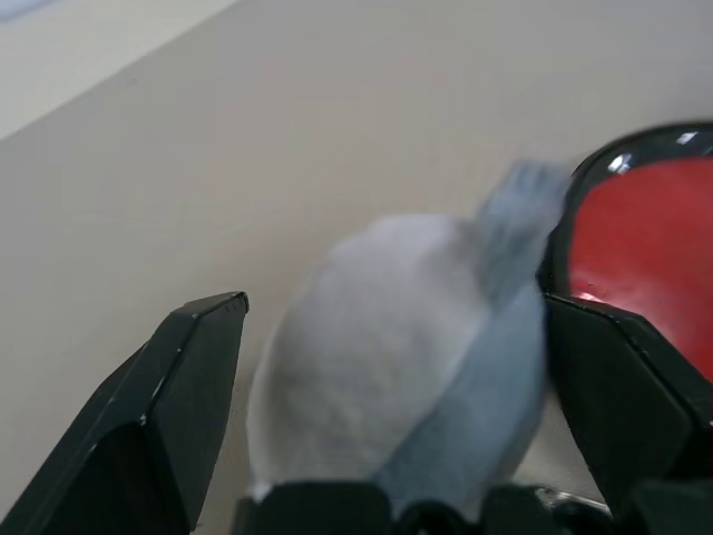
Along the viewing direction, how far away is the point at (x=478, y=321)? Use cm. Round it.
That's 8 centimetres.
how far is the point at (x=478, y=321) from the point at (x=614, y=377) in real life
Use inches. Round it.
Roughly 1 inch in a straight line.
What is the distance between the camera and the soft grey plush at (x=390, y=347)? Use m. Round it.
The soft grey plush at (x=390, y=347) sits about 0.08 metres away.
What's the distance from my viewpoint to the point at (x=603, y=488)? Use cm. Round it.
The point at (x=603, y=488) sits about 7 centimetres away.
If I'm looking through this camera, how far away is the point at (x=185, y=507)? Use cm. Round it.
Looks like 7 centimetres.
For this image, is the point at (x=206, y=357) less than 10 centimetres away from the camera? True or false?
True.
